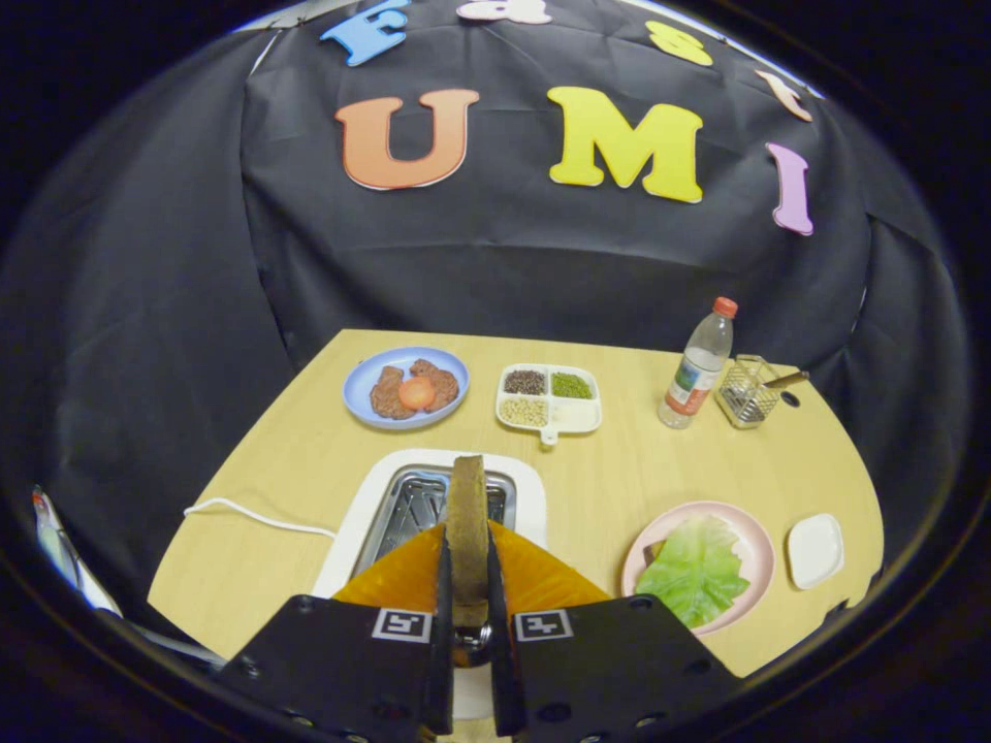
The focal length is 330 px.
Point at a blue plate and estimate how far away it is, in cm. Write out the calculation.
Location: (401, 357)
Edge pixels: (343, 388), (467, 388)
Span in the image = 467 - 343 = 124 px
Physical span ≈ 20.2 cm
Distance = focal length × physical span / span in the image = 330 × 20.2 / 124 = 53.8 cm
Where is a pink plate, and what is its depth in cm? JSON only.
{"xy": [694, 509], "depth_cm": 29.6}
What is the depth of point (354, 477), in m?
0.374
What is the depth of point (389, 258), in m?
0.693
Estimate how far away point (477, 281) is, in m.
0.728
